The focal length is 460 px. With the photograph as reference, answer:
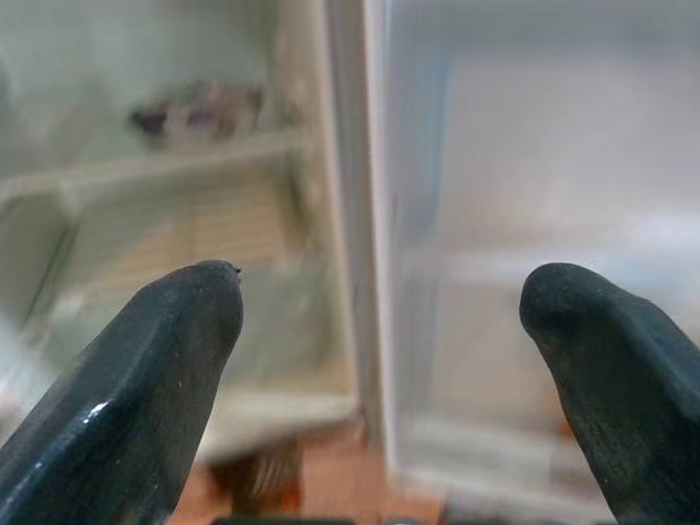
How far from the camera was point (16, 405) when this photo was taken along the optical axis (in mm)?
504

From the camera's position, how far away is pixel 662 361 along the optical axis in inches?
2.54

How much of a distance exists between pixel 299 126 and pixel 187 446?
491mm

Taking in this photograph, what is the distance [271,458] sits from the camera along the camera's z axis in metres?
0.887

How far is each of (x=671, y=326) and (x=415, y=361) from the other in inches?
15.98

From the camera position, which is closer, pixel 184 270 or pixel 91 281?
pixel 184 270

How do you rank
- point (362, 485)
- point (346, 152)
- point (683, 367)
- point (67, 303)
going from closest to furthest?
point (683, 367)
point (346, 152)
point (67, 303)
point (362, 485)

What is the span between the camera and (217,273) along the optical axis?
0.295ft

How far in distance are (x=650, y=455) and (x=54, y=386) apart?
82mm

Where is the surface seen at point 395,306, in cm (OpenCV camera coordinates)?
(4.2, 4.0, 42.6)

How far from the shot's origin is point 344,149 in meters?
0.407

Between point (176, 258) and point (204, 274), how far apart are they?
548 millimetres

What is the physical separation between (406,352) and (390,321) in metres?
0.042

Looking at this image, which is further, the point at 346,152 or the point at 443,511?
the point at 443,511

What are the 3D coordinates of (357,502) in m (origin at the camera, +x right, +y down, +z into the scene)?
(0.011, 0.340, 0.654)

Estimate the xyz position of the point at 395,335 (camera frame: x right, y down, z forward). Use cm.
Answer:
(4.3, 6.9, 44.0)

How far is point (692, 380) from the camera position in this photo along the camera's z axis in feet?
0.201

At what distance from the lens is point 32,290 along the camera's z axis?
56.5 cm

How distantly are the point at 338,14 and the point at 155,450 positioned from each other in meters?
0.344

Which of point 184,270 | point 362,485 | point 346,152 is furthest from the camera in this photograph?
point 362,485

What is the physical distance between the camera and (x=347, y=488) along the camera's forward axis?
2.175 feet

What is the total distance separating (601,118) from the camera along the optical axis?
334 mm
